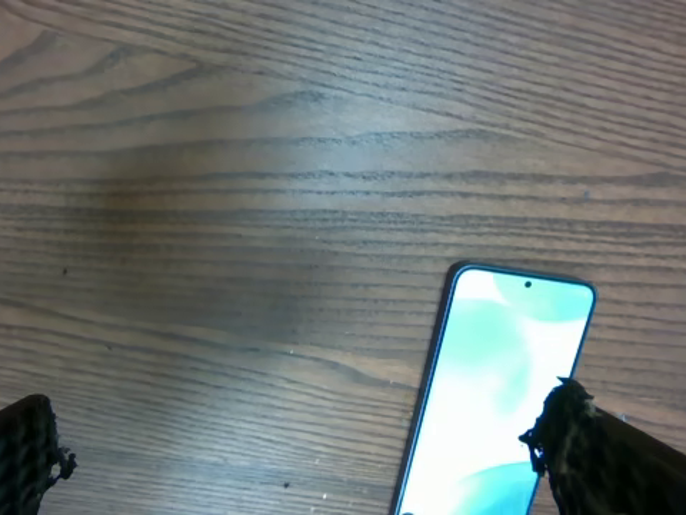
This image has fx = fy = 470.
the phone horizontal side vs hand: Right.
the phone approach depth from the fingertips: 122mm.
